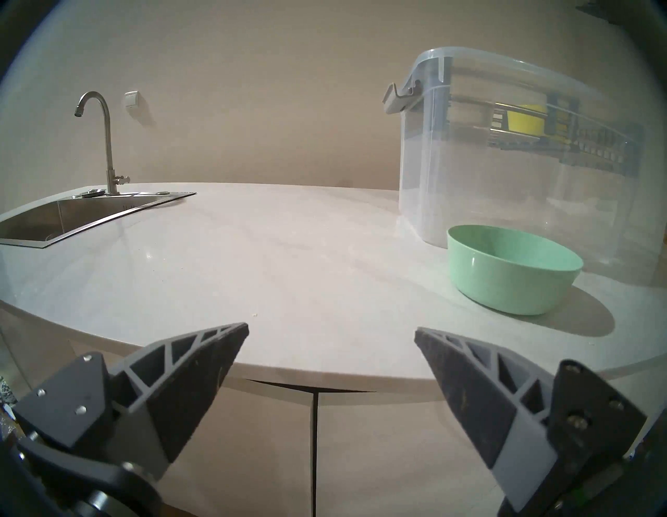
Which is closer: the tub wall at (469, 162), the green bowl at (512, 269)? the green bowl
What's the camera's distance to the yellow bowl at (525, 119)? approx. 10.0 inches
How far does the camera sit from the spot at pixel (282, 478)? approx. 5.4 inches
I'd like to know the distance between the spot at pixel (192, 123) and the green bowl at (512, 269). approx. 52.6 inches
How far from the camera would you say the spot at pixel (263, 170) is? approx. 45.1 inches
how far past the spot at pixel (185, 371) is the spot at pixel (192, 123), depth-wise approx. 39.4 inches
What's the distance to the spot at pixel (291, 452) from the camera position? approx. 5.3 inches
please estimate depth for the spot at pixel (372, 257) approx. 11.3 inches
